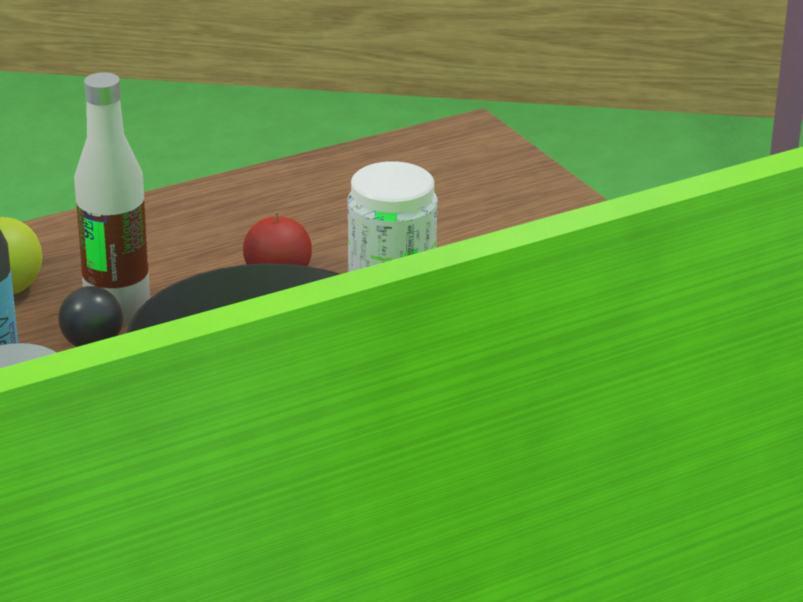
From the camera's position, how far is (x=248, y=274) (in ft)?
6.218

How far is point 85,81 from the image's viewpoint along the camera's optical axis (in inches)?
70.58

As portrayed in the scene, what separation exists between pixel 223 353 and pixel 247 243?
86.3 centimetres

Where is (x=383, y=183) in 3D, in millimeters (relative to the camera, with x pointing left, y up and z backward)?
(16, 106, -1868)

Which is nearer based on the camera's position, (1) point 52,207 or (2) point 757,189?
(2) point 757,189

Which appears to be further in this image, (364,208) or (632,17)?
(632,17)

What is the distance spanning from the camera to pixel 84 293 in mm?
1829

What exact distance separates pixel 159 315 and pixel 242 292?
0.087 m

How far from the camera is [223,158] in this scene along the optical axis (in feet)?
13.804

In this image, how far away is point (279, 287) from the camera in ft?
6.225

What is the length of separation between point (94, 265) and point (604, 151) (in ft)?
8.215

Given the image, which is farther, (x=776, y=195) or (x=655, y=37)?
(x=655, y=37)

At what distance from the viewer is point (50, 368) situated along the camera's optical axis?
1037mm

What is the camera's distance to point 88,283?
1877 millimetres

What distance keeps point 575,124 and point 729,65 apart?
342 mm

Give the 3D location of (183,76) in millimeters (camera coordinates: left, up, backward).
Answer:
(471, 484, -4503)

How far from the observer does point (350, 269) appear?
190.7 cm

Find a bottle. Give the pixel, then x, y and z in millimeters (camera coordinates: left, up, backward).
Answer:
(111, 201), at (253, 87, -1824)
